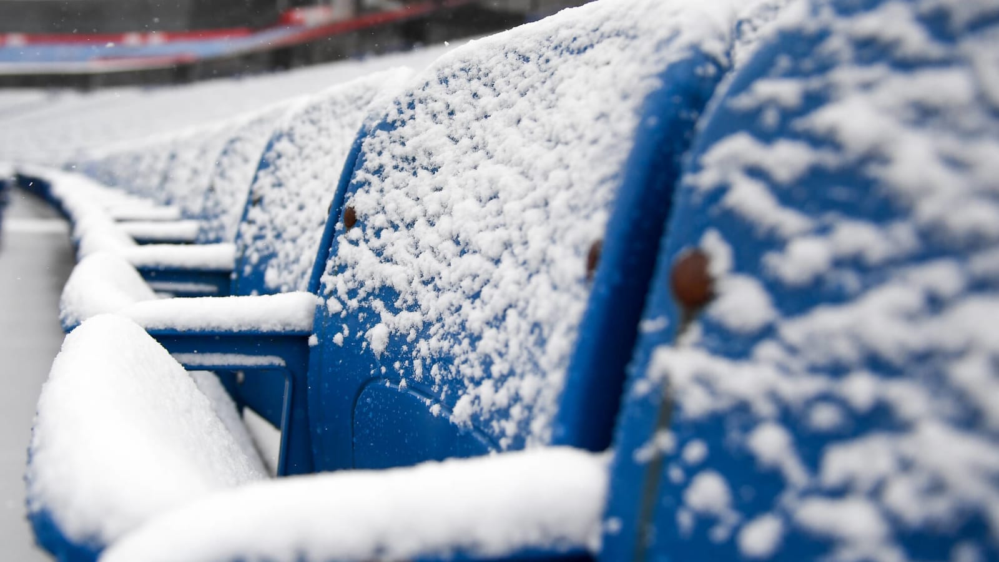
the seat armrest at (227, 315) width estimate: 4 centimeters
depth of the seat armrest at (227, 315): 102 centimeters
